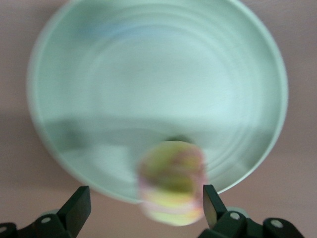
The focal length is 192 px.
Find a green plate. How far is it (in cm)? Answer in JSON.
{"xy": [148, 74], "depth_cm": 17.0}
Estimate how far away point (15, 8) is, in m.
0.156
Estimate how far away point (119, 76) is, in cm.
17.2
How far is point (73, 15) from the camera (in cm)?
14.2
